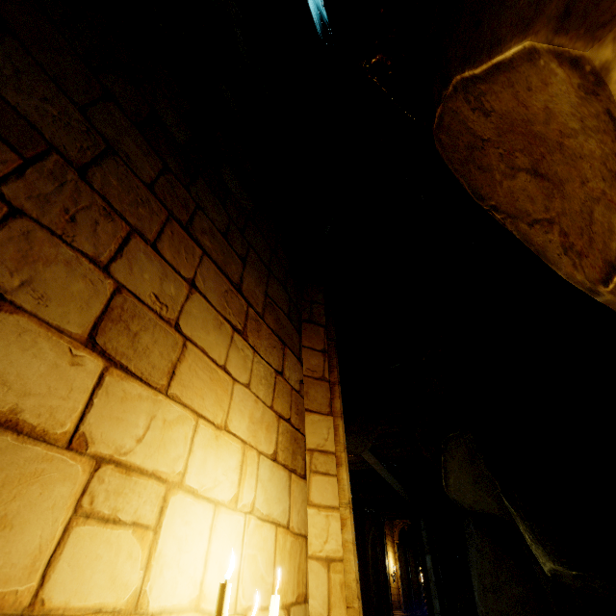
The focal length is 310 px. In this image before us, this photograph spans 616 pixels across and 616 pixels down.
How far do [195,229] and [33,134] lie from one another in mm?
919

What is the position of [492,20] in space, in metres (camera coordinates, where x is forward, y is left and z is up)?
(1.30, -0.78, 1.22)

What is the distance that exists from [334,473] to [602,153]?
2.50 meters

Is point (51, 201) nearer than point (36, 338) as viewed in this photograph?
No

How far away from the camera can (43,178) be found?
122 centimetres

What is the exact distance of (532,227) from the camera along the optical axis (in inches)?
83.2

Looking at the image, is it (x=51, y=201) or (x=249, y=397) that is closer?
(x=51, y=201)

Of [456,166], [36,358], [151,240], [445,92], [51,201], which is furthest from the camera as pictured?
[456,166]

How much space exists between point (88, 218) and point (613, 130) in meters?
2.04

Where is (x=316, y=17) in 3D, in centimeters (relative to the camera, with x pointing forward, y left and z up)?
(303, -8, 285)

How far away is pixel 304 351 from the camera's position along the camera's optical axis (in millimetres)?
3148

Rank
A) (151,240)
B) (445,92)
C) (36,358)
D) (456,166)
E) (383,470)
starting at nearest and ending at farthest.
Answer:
1. (36,358)
2. (151,240)
3. (445,92)
4. (456,166)
5. (383,470)

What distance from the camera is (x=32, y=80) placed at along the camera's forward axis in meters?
1.31

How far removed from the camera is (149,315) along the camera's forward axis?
1.48 m

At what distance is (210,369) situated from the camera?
1760 millimetres

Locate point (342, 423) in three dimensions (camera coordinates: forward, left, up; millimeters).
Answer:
(2736, -304, -1022)

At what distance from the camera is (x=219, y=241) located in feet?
7.55

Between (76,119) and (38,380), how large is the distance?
1239 mm

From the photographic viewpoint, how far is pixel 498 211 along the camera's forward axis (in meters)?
2.33

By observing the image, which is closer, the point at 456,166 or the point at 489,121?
the point at 489,121

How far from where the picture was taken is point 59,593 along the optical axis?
34.4 inches

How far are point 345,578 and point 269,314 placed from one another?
196 cm

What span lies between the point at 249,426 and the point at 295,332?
1.32 metres
